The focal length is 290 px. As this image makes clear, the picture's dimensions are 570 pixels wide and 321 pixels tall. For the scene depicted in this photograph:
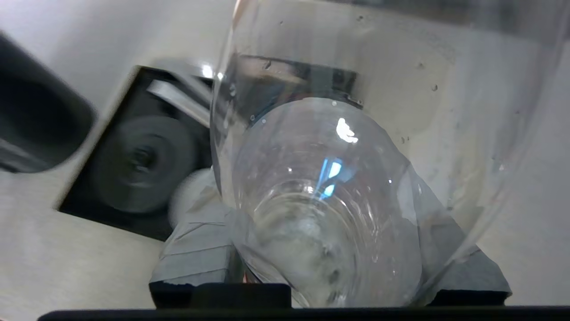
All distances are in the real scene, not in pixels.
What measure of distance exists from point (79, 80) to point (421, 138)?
1.796 ft

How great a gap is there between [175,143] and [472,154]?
0.41m

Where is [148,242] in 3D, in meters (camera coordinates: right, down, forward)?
(-0.177, 0.104, 0.368)

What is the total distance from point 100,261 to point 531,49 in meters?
0.69

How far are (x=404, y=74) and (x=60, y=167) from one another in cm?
52.0

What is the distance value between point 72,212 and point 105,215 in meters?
0.05

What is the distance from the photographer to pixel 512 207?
1.205 ft

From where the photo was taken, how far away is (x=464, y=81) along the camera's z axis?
417 mm

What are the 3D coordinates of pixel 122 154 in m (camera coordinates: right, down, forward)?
(-0.224, -0.010, 0.390)

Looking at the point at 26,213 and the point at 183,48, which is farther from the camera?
the point at 183,48

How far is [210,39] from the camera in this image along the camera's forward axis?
0.50 meters

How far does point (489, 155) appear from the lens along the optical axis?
0.38 metres

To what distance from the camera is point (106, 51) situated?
1.637 feet

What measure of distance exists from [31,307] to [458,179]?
1.818 ft

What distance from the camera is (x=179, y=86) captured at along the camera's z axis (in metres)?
0.45

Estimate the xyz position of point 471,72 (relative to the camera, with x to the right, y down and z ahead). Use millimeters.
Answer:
(275, -133, 421)

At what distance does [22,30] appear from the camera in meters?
0.51

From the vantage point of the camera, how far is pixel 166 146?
1.300 ft

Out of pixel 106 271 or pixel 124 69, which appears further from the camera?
pixel 124 69

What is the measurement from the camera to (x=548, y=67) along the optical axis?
1.440ft

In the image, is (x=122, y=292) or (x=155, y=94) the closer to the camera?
(x=122, y=292)
